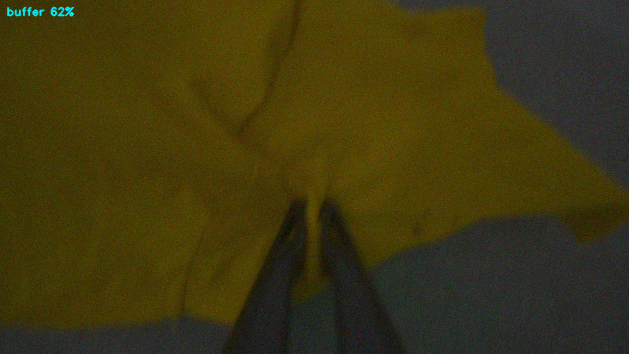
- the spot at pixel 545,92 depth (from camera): 0.122 meters
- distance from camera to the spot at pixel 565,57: 0.130 meters
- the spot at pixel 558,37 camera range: 0.134 meters
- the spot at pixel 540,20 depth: 0.135 meters
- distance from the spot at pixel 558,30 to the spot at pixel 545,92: 0.052 meters
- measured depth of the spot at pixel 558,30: 0.136 meters
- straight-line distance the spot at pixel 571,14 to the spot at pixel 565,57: 0.043 meters
